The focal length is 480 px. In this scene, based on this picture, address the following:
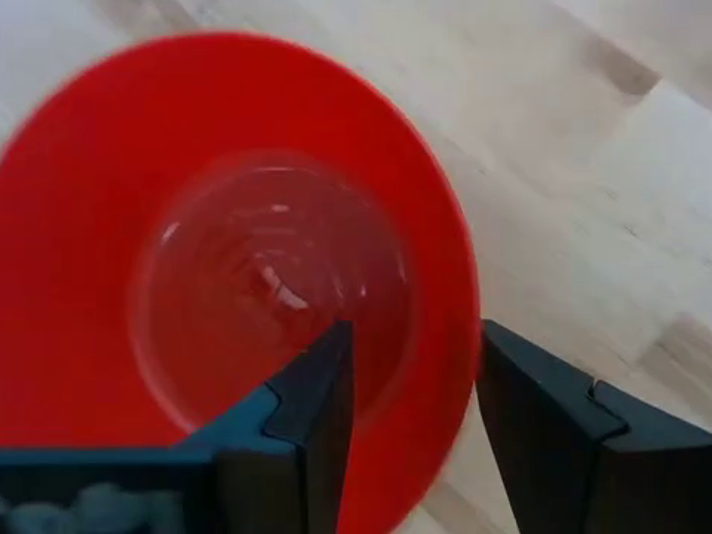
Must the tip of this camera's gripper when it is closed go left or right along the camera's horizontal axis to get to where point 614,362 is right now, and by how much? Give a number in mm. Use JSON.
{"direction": "right", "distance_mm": 53}

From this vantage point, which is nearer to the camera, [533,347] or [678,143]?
[533,347]

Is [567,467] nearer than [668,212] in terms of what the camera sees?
Yes

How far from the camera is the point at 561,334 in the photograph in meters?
0.129

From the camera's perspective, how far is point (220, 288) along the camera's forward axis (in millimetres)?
144

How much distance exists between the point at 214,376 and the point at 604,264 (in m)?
0.114

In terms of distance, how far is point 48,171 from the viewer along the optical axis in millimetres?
124

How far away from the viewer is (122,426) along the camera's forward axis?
0.133 meters

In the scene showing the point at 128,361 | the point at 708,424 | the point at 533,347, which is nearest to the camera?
the point at 533,347

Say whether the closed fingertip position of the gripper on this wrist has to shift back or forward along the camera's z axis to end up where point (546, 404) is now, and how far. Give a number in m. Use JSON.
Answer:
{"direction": "back", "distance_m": 0.037}

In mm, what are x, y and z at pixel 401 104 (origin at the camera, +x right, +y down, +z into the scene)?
(13, -48, 141)

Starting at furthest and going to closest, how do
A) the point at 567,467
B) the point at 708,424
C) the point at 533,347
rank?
1. the point at 708,424
2. the point at 533,347
3. the point at 567,467

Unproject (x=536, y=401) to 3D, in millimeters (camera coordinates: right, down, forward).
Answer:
(28, 21, 75)

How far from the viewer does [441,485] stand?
135 mm

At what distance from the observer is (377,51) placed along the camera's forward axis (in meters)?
0.143

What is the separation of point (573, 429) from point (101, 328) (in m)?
0.126

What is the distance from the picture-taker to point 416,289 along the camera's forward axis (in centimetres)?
13.2

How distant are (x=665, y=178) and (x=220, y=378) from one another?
0.135m

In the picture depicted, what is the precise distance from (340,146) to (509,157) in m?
0.047

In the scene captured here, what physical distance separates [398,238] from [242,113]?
5.3cm

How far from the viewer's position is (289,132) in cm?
13.0

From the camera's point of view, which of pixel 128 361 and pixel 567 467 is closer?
pixel 567 467

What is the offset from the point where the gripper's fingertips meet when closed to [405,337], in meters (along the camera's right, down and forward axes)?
(-0.002, 0.002, 0.025)

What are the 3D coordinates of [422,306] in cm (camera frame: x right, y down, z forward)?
(1.8, 1.1, 13.0)

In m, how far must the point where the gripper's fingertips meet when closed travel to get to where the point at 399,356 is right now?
0.027

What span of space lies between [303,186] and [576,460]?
0.329 ft

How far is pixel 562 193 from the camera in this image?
0.129 metres
